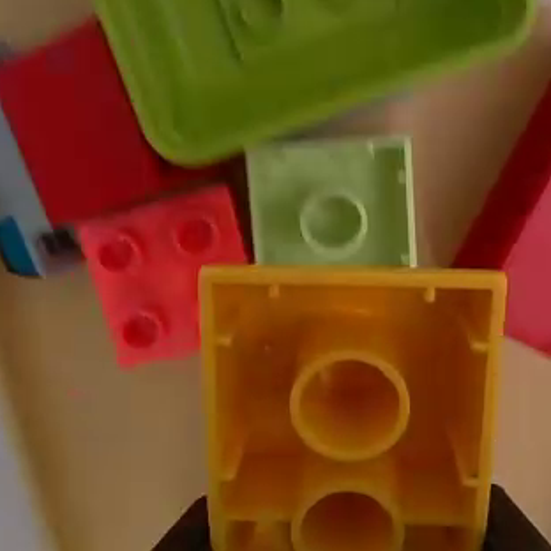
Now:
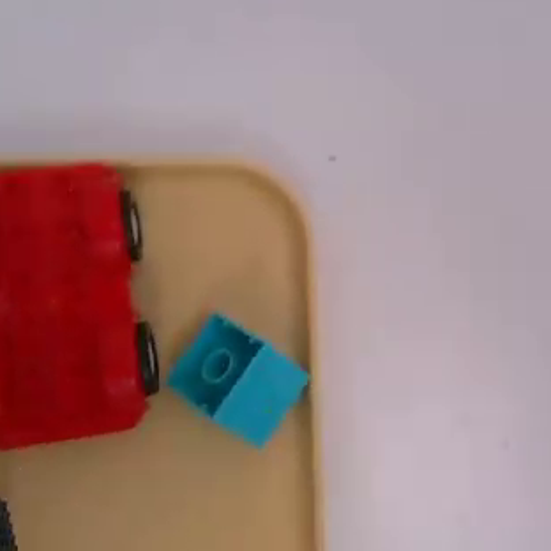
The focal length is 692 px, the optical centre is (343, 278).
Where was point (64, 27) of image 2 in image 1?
out of view
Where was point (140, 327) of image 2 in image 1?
out of view
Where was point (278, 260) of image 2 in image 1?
out of view
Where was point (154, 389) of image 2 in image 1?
out of view
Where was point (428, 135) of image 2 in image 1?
out of view
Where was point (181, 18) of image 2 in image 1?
out of view
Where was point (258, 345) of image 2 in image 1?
out of view
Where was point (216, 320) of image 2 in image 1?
out of view
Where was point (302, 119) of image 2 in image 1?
out of view
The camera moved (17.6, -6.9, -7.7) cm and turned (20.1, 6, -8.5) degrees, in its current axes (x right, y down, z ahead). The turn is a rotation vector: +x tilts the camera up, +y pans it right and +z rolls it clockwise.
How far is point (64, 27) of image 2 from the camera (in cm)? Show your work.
Match in image 1: out of view, so can't triangulate
Depth by eye ~ 27.8 cm
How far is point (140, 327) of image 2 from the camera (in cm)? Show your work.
Match in image 1: out of view, so can't triangulate
Depth by eye ~ 24.3 cm
